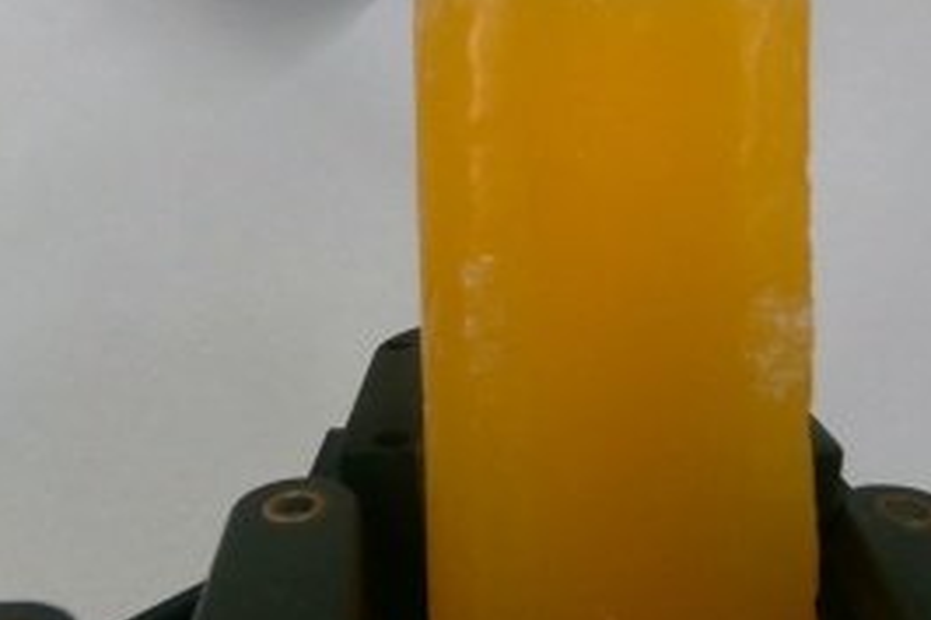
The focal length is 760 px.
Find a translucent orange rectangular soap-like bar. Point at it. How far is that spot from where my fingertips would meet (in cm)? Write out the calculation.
Where the fingertips would meet: pixel (575, 423), depth ≈ 11.2 cm
Translucent orange rectangular soap-like bar: pixel (614, 99), depth ≈ 6.9 cm
Ahead = object depth − fingertip depth = 6.9 − 11.2 = -4.3 cm
Right of the fingertips ≈ 0.0 cm
Down from the fingertips ≈ -3.0 cm
Total distance = √(ahead² + right² + down²) = √((-4.3)² + 0.0² + (-3.0)²) = 5.2 cm
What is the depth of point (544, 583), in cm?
7.2
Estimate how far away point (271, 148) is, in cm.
19.4
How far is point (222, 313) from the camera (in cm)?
18.7
